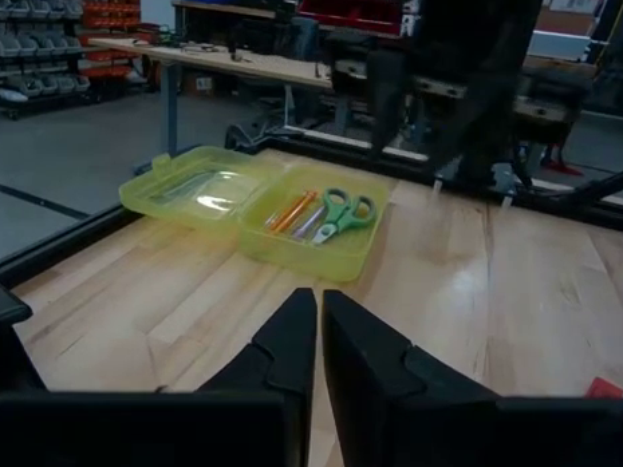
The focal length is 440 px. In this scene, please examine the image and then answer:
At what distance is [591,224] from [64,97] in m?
4.19

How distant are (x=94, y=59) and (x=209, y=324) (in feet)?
14.69

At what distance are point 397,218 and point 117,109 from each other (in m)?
4.06

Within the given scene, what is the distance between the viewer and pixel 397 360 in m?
0.07

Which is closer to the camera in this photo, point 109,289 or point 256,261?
point 109,289

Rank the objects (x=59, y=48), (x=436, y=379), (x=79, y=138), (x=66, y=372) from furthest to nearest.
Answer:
1. (x=59, y=48)
2. (x=79, y=138)
3. (x=66, y=372)
4. (x=436, y=379)

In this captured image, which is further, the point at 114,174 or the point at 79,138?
the point at 79,138

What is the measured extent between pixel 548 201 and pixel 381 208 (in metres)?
0.29

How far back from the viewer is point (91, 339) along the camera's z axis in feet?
1.02

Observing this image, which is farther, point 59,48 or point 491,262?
point 59,48

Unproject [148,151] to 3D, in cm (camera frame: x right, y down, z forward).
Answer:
(-117.9, -58.8, 305.5)

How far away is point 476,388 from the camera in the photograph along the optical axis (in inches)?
2.45

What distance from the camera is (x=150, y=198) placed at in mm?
503

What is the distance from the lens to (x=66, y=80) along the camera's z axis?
3693mm

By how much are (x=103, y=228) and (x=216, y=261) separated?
12.6cm

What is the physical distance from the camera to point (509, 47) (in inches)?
11.56

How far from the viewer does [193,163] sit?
0.61 meters

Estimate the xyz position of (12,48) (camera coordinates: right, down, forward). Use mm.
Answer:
(-2430, -1505, 3360)

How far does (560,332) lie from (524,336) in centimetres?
4.1

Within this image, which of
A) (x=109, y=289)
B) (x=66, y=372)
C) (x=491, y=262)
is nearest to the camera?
(x=66, y=372)

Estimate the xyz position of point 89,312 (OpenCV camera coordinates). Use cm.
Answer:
(-18.1, 6.4, 33.9)

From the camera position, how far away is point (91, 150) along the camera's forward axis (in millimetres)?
2935

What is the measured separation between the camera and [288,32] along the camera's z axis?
10.535ft
